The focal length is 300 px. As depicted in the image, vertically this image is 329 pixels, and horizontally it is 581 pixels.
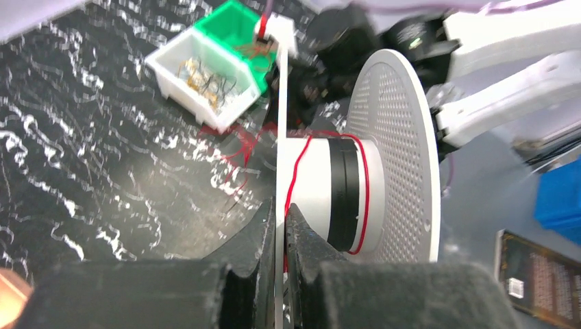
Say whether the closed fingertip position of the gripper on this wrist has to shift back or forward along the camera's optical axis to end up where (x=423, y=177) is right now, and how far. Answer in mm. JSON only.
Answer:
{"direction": "back", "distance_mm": 23}

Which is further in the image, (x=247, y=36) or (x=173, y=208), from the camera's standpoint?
(x=247, y=36)

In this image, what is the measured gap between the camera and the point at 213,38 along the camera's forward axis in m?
0.572

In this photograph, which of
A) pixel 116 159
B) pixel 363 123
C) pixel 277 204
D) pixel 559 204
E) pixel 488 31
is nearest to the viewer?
pixel 277 204

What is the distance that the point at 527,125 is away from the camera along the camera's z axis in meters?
0.699

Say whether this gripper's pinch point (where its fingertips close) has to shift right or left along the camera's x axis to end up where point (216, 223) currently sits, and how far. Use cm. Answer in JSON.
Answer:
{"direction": "left", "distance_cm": 11.6}

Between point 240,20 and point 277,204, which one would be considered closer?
point 277,204

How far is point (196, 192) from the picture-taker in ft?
1.717

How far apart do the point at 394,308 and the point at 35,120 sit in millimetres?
672

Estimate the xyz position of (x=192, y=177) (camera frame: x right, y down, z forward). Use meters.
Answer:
(-0.166, 0.019, 0.533)

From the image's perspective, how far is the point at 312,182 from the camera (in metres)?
0.171

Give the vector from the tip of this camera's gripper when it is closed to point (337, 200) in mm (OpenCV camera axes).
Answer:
(33, 1, 22)

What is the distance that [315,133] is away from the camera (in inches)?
24.59

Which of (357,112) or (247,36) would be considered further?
(247,36)

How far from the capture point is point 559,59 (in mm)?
371

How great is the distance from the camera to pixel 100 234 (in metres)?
0.466

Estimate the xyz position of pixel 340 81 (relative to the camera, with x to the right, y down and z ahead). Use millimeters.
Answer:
(71, -110, 378)

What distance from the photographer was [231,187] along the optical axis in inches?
21.29

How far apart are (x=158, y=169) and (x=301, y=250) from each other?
0.500 metres

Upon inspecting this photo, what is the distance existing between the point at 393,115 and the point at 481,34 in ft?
0.818

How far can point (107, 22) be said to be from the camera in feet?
2.079

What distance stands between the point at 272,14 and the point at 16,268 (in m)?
0.711

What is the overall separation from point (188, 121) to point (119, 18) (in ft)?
1.002

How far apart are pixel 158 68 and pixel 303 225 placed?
51.3cm

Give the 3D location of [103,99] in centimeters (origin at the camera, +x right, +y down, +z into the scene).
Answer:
(-34.6, -12.9, 55.8)

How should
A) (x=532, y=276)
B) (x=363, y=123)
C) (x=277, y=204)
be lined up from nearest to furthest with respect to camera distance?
(x=277, y=204) < (x=363, y=123) < (x=532, y=276)

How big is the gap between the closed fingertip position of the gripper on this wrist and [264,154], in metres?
0.435
